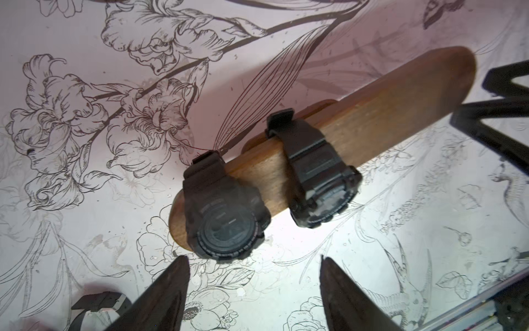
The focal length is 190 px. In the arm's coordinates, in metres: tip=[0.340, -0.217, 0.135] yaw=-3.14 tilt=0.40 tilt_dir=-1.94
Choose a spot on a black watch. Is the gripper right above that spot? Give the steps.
Black watch: at (226, 217)
Where the gripper would land: (251, 247)
Gap right in the picture: about -0.015 m
Gap up in the picture: about 0.020 m
Picture right, in the arm's axes = (cos(yaw), sin(yaw)) = (cos(-3.14), sin(-3.14)) = (-1.000, -0.002)
Picture up, in the arm's axes = (-sin(yaw), cos(yaw)) = (0.002, -1.000)
Move = gap right * picture right + gap up * picture up = -0.015 * (-1.000, -0.002) + 0.020 * (0.002, -1.000) = (0.015, -0.020) m
Goal = tip + move = (0.340, -0.217) + (0.015, -0.020) = (0.355, -0.237) m
Length of the move = sqrt(0.015^2 + (-0.020)^2) = 0.025 m
Lined up (within 0.02 m)? 0.025 >= 0.02, so no
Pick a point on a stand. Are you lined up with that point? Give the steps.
Stand: at (372, 123)
Where the gripper would land: (251, 247)
Gap right in the picture: about 0.090 m
Gap up in the picture: about 0.073 m
Picture right, in the arm's axes = (cos(yaw), sin(yaw)) = (cos(-3.14), sin(-3.14)) = (-1.000, -0.002)
Picture up, in the arm's axes = (-sin(yaw), cos(yaw)) = (0.002, -1.000)
Move = gap right * picture right + gap up * picture up = 0.090 * (-1.000, -0.002) + 0.073 * (0.002, -1.000) = (-0.090, -0.073) m
Goal = tip + move = (0.340, -0.217) + (-0.090, -0.073) = (0.250, -0.290) m
Length of the move = sqrt((-0.090)^2 + (-0.073)^2) = 0.116 m
Lined up (within 0.02 m)? 0.116 >= 0.02, so no
